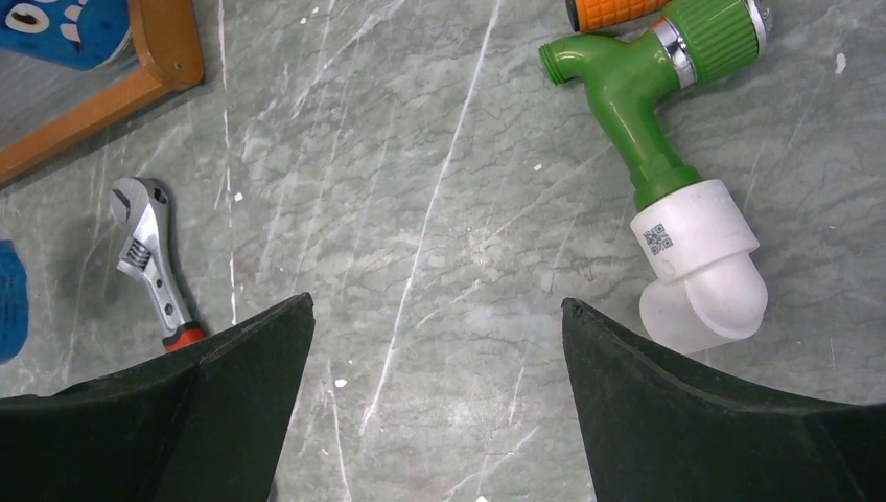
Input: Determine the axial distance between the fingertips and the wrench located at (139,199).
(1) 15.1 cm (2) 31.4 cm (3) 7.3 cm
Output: (1)
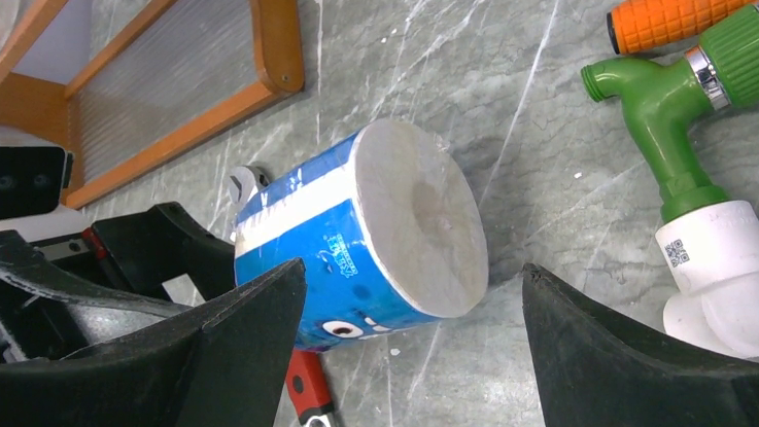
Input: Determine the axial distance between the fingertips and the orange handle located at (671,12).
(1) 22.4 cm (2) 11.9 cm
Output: (2)
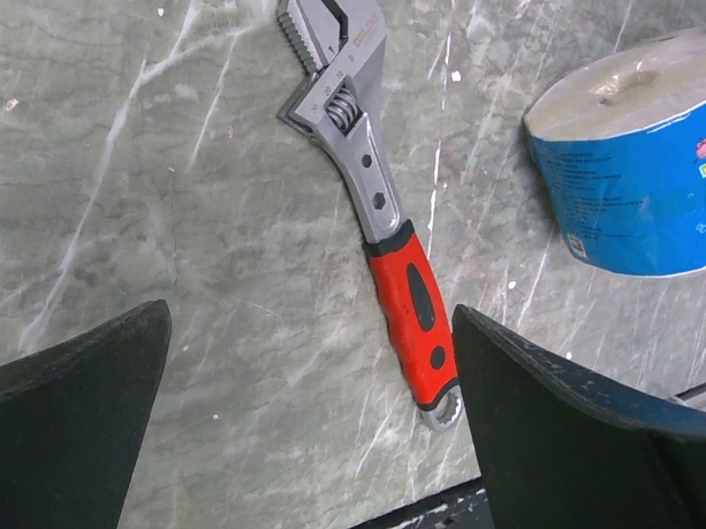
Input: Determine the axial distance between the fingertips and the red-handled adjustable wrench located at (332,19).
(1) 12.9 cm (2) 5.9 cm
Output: (1)
